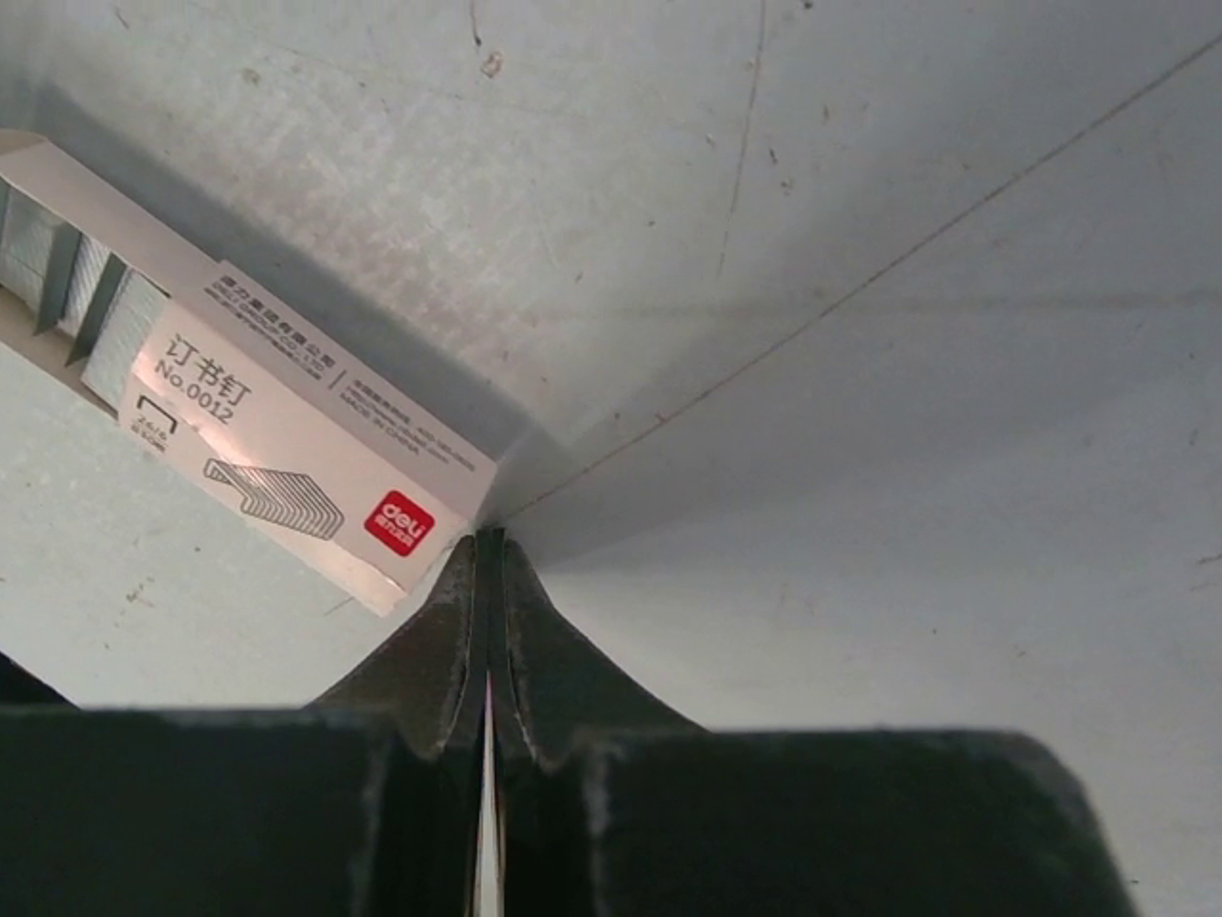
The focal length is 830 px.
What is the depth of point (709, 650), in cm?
15.3
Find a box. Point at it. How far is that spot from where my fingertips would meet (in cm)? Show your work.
Where the fingertips would meet: pixel (488, 552), depth ≈ 14.9 cm
Box: pixel (138, 319), depth ≈ 12.4 cm
Ahead = object depth - fingertip depth = 12.4 - 14.9 = -2.5 cm
Right of the fingertips ≈ -5.3 cm
Down from the fingertips ≈ -3.8 cm
Straight-line distance = √(ahead² + right² + down²) = √((-2.5)² + (-5.3)² + (-3.8)²) = 7.0 cm
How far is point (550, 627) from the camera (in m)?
0.098
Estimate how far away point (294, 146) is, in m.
0.116
